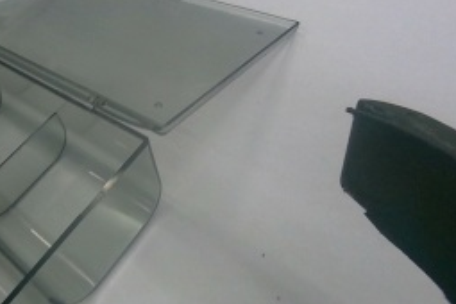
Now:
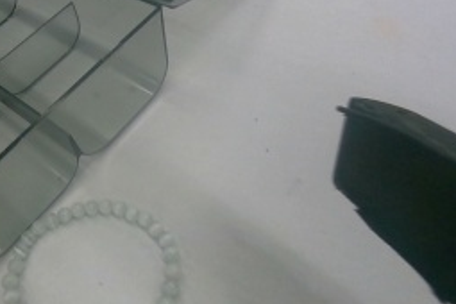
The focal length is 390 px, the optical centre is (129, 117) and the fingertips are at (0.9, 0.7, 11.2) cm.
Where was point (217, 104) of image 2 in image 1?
[218, 233]
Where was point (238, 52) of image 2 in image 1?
[240, 164]
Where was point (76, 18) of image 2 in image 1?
[61, 126]
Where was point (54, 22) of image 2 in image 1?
[41, 130]
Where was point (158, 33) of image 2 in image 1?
[147, 164]
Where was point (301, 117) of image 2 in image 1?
[315, 252]
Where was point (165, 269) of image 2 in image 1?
out of view
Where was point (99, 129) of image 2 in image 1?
[85, 274]
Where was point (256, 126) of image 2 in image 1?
[263, 263]
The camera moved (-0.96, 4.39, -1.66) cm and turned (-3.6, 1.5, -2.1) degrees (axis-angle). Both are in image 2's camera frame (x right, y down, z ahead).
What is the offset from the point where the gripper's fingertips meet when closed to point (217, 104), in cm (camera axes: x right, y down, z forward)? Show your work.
Match in image 1: (218, 233)
Lens distortion: small
Corrected for the turn = (218, 233) rotated by (3.6, -1.5, 2.1) degrees = (202, 209)
Disparity in y = 209 - 104 = 105 px
Pixels from centre = 209 - 117 = 92 px
Depth = (focal length * move down - pixels from centre * move ahead) / disparity = (390 * 4.39 - 92 * (-1.66)) / 105 = (1712.1 - (-152.72)) / 105 = 1864.82 / 105 = 17.8 cm
Right of the camera = (x - centre x) * depth / focal length = (217 - 129) * 17.8 / 390 = 4.0 cm
Down from the camera = (y - centre y) * depth / focal length = (104 - 117) * 17.8 / 390 = -0.6 cm
Offset = (right, down, depth) - fingertips = (4.0, -0.6, 17.8) - (0.9, 0.7, 11.2) = (3.1, -1.3, 6.6) cm
Is that point where the fingertips would close? no
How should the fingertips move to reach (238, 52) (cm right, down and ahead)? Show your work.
Match in image 1: (240, 164)
Lens distortion: small
Corrected for the turn = (240, 164) rotated by (3.6, -1.5, 2.1) degrees = (227, 143)
Disparity in y = 143 - 52 = 91 px
Pixels from centre = 143 - 117 = 26 px
Depth = (focal length * move down - pixels from centre * move ahead) / disparity = (390 * 4.39 - 26 * (-1.66)) / 91 = (1712.1 - (-43.16)) / 91 = 1755.26 / 91 = 19.3 cm
Right of the camera = (x - centre x) * depth / focal length = (238 - 129) * 19.3 / 390 = 5.4 cm
Down from the camera = (y - centre y) * depth / focal length = (52 - 117) * 19.3 / 390 = -3.2 cm
Offset = (right, down, depth) - fingertips = (5.4, -3.2, 19.3) - (0.9, 0.7, 11.2) = (4.5, -3.9, 8.1) cm
Is that point where the fingertips would close? no
